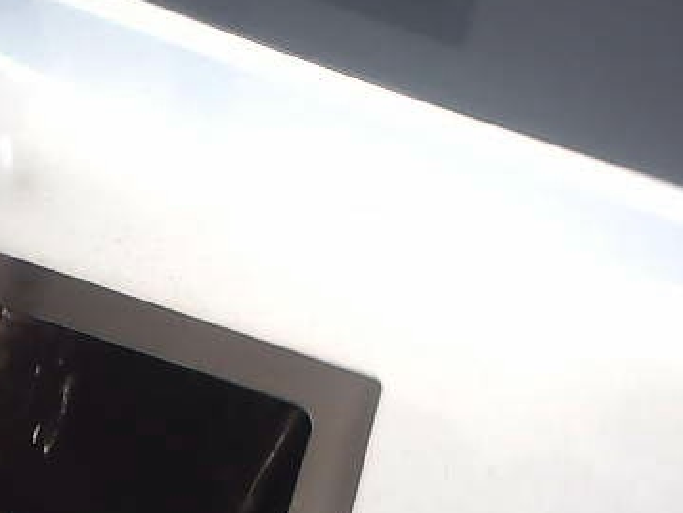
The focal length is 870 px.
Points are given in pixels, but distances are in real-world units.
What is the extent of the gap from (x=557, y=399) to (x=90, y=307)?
20.8 centimetres

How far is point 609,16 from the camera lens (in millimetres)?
359

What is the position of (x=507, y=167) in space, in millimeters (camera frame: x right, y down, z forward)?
(76, -41, 398)

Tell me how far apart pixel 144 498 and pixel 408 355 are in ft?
0.427

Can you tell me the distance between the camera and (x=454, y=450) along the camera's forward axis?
14.27 inches

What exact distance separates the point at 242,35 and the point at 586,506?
0.258 meters

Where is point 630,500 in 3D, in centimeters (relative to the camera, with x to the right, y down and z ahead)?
(12.1, 10.2, 36.7)

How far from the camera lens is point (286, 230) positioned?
41.4 centimetres

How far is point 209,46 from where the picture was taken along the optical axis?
0.399 metres

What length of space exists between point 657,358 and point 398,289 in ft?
0.422

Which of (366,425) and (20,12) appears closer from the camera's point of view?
(366,425)

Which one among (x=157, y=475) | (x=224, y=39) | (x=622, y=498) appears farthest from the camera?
(x=224, y=39)

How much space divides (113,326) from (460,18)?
196 mm

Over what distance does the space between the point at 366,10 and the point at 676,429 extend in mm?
233

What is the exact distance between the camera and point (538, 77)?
1.271 ft

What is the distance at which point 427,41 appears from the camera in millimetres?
387

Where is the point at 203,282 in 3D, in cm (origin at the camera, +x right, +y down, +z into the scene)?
(-6.1, 1.1, 38.5)

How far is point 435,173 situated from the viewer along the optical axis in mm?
408

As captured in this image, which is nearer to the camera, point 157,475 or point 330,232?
point 157,475

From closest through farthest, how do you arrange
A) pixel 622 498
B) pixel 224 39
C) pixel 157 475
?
1. pixel 157 475
2. pixel 622 498
3. pixel 224 39

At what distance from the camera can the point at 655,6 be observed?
352 mm

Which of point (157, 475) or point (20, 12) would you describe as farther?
point (20, 12)

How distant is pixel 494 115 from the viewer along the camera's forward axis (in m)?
0.406
